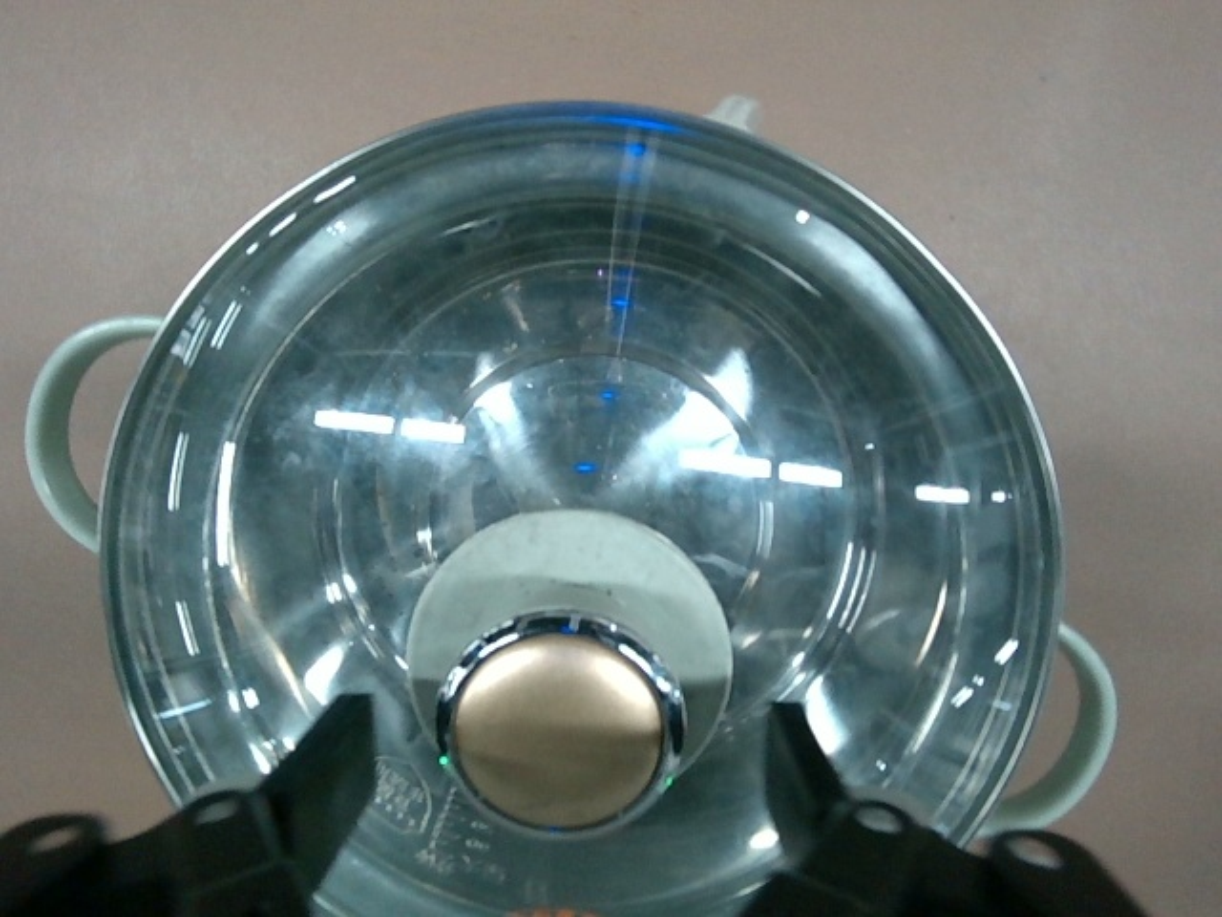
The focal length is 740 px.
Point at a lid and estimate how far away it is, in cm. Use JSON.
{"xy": [791, 449], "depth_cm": 19.6}
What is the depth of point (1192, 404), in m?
0.30
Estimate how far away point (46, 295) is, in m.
0.31
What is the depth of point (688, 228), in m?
0.18
